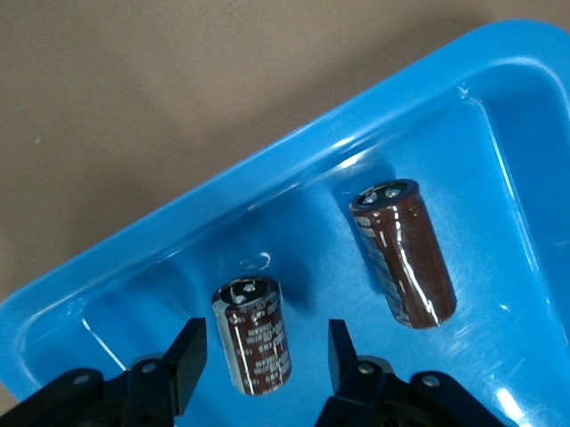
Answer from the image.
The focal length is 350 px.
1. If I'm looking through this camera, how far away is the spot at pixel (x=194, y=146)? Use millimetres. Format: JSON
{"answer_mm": 151}
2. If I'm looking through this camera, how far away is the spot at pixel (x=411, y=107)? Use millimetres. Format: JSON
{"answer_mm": 119}
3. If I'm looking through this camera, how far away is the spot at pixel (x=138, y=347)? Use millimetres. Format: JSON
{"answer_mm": 177}
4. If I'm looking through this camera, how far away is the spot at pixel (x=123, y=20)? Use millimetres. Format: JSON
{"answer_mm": 135}
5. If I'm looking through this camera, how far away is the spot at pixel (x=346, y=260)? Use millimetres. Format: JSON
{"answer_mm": 169}
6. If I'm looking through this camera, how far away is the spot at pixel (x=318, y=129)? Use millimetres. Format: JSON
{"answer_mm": 119}
